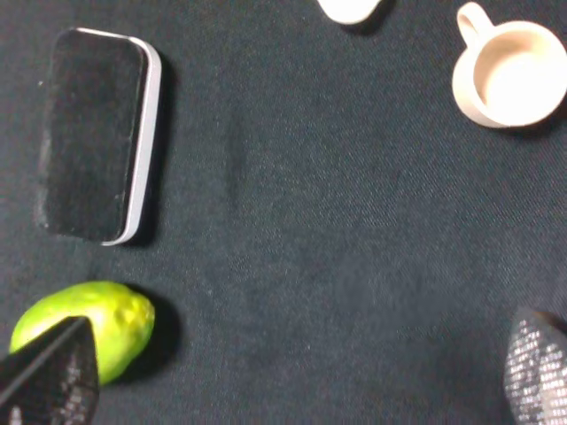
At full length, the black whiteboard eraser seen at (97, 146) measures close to 12.4 centimetres.
